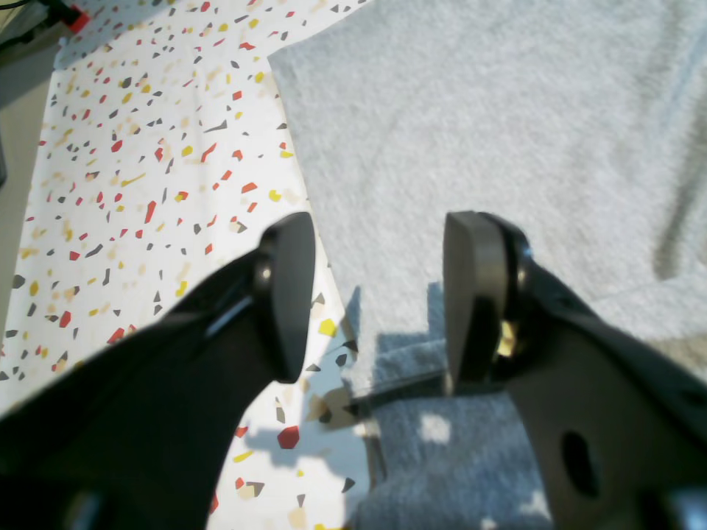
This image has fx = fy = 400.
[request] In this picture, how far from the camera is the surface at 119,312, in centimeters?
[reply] 32.9 centimeters
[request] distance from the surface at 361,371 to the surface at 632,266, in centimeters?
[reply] 14.9 centimeters
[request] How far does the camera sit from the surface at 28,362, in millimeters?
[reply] 353 millimeters
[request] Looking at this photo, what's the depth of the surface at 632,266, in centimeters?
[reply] 18.0 centimeters
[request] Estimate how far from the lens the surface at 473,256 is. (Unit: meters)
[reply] 0.084 meters
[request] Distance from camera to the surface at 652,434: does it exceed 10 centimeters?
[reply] No
